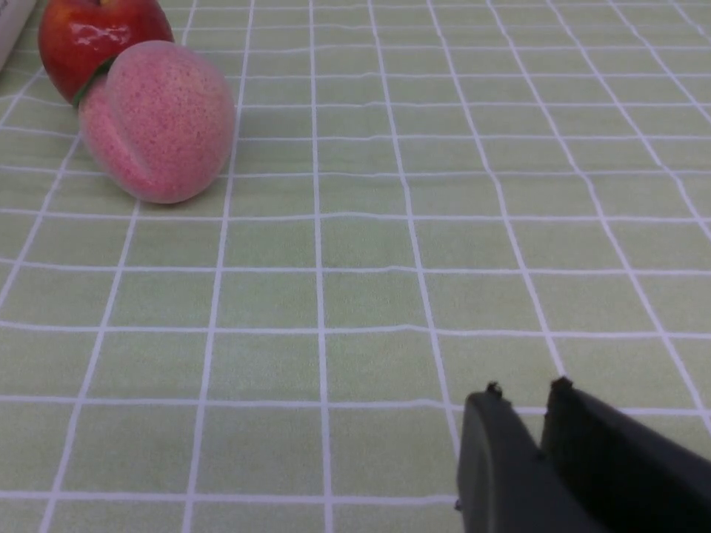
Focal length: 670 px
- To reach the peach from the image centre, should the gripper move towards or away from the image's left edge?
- Towards
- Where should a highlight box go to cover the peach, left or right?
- Left
